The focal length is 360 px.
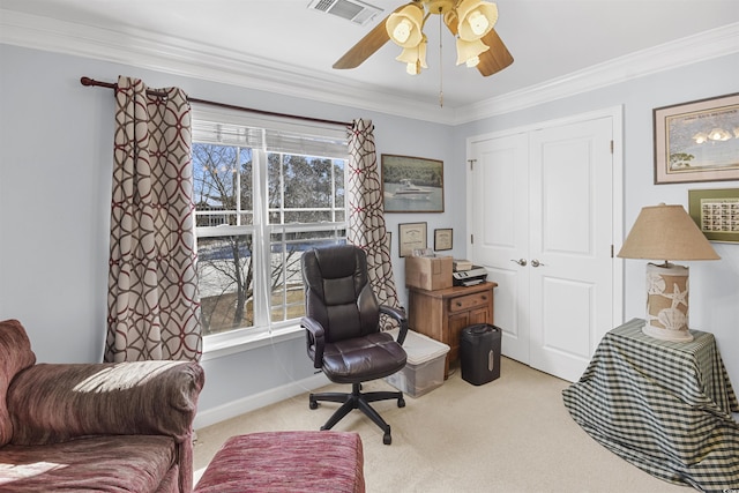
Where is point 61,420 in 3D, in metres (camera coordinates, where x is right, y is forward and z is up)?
(-1.24, 1.46, -0.71)

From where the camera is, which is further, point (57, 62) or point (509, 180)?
point (509, 180)

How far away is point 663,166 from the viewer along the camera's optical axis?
242 cm

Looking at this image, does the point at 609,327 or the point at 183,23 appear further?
the point at 609,327

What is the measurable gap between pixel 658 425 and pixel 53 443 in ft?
9.54

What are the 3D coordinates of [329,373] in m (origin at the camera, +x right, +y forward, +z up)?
(-0.24, 2.18, -0.76)

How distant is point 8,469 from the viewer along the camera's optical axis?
4.13ft

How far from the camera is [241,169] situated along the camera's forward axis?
2.61 m

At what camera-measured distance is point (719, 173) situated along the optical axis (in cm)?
220

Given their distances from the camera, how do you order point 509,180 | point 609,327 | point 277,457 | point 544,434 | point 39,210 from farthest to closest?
1. point 509,180
2. point 609,327
3. point 544,434
4. point 39,210
5. point 277,457

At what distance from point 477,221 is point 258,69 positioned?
2.43 meters

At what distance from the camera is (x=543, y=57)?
2.47 meters

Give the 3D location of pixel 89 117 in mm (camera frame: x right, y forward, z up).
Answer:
(-1580, 2043, 730)

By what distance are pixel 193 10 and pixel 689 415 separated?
3347mm

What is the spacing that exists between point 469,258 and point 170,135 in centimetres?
289

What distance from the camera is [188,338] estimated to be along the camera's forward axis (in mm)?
2213

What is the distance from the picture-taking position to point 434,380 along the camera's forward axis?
289 centimetres

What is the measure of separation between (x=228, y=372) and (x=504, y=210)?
108 inches

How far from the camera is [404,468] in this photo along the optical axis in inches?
79.0

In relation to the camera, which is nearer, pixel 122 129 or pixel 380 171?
pixel 122 129

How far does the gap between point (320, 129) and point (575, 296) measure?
8.08 ft

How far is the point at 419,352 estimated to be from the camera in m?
2.80

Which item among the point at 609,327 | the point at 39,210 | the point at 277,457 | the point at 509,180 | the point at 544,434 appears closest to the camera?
the point at 277,457
